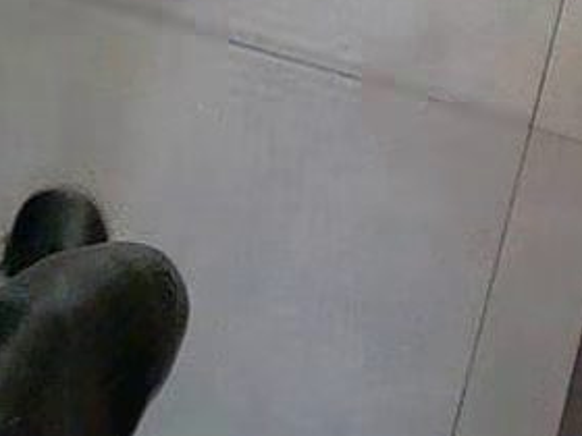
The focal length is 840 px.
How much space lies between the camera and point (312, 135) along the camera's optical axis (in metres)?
0.623

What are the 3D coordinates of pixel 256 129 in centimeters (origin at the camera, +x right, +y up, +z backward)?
(-2.4, 6.5, -62.0)

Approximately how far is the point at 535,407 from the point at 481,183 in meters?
0.184

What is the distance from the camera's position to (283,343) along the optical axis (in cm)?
63.0

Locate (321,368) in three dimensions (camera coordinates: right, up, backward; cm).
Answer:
(2.4, -11.4, -63.4)

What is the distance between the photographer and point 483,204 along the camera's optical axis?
633mm

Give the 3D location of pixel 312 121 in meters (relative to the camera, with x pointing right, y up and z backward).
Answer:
(0.017, 0.072, -0.622)

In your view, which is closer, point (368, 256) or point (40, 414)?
point (40, 414)

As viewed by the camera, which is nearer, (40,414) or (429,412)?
(40,414)

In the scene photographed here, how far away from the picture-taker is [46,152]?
61.2 centimetres

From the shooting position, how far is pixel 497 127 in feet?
2.064

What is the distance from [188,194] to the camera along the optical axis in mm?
617

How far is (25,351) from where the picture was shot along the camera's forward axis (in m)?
0.071

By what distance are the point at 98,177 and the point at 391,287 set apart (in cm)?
23.1

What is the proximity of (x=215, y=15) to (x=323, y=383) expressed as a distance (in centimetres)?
28.6

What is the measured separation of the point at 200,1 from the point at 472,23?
20.6 centimetres

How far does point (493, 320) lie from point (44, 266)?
588 millimetres

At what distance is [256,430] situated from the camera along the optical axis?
0.635 m

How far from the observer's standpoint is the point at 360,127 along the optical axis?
62.4 cm

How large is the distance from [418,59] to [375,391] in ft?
0.841

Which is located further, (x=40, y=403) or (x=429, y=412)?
(x=429, y=412)
